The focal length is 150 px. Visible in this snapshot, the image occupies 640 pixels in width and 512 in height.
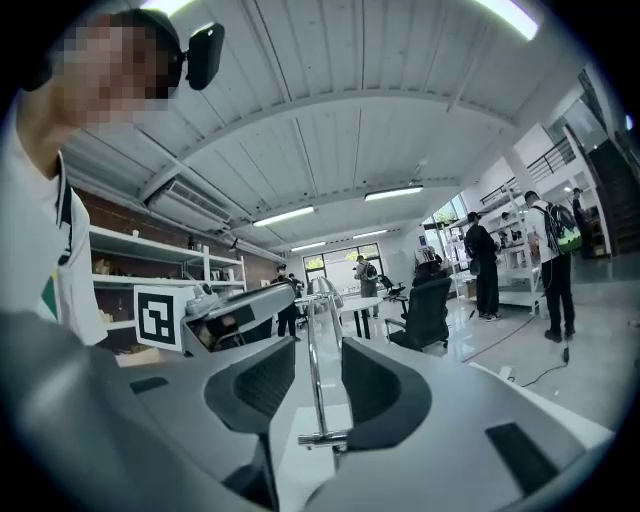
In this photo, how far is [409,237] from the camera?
5.269 m

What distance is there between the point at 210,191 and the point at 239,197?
55.8 cm

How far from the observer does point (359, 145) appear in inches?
72.63

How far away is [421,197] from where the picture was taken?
3.324m

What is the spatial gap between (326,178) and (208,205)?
209.1cm

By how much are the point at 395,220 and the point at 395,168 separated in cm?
230.2

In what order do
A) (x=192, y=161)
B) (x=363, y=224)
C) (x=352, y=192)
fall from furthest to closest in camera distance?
(x=363, y=224), (x=352, y=192), (x=192, y=161)

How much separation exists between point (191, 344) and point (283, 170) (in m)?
2.589

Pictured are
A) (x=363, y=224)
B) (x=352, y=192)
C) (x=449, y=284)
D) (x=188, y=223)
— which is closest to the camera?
(x=449, y=284)

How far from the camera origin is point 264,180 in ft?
7.500

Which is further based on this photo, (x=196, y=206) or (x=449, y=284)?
(x=196, y=206)

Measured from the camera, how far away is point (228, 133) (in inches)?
46.05

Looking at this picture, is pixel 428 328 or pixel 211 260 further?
pixel 211 260

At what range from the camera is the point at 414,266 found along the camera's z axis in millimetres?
5175

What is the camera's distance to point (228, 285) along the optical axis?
2581 millimetres

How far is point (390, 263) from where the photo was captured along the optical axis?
5257mm

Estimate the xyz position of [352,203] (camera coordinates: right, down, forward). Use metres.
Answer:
(0.882, -1.431, 3.402)

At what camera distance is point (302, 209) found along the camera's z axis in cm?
278.0

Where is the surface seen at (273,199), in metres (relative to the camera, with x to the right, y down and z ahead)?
(-0.844, -1.297, 2.865)

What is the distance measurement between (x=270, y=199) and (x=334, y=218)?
1.878 metres

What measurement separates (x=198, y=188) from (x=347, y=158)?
2.423 m

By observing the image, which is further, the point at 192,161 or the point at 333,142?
the point at 333,142

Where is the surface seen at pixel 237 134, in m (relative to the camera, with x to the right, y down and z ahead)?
(-0.825, -1.373, 1.215)
